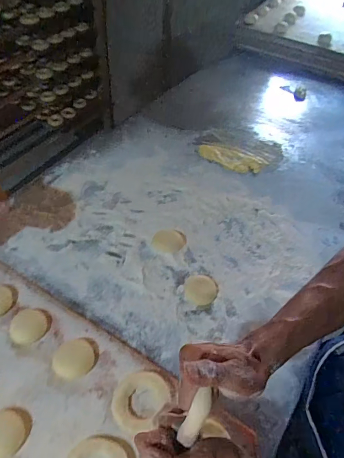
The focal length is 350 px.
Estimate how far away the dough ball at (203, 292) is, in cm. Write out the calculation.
Opposite edges: (183, 290), (218, 290)
Actual size ≈ 5.8 cm
Size in the image = 218 − 183 = 35 px
Distance from the camera = focal length × actual size ÷ size in the image = 350 × 5.8 ÷ 35 = 58.0 cm
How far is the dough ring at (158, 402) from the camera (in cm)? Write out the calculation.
Opposite edges: (157, 373), (121, 428)
Actual size ≈ 8.6 cm
Size in the image = √((157 − 121)² + (428 − 373)²) = 66 px
Distance from the camera = focal length × actual size ÷ size in the image = 350 × 8.6 ÷ 66 = 45.6 cm
